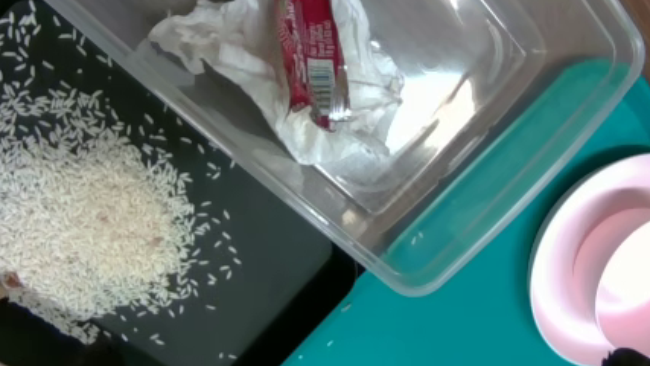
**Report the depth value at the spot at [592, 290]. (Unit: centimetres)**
35.1cm

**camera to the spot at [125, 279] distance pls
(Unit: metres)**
0.344m

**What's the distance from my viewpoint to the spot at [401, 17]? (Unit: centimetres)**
31.8cm

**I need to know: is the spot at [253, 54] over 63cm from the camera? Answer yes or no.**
no

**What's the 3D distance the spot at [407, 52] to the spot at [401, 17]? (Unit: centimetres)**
2.2cm

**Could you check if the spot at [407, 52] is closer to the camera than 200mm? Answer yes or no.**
no

